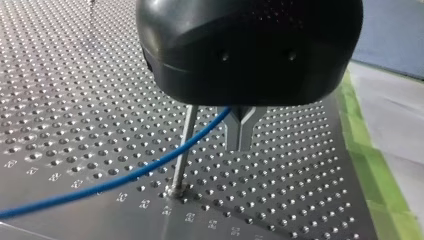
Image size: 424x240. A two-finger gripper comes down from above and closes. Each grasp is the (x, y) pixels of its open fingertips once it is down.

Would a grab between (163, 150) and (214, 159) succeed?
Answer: Yes

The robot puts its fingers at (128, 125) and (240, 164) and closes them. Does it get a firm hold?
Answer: Yes

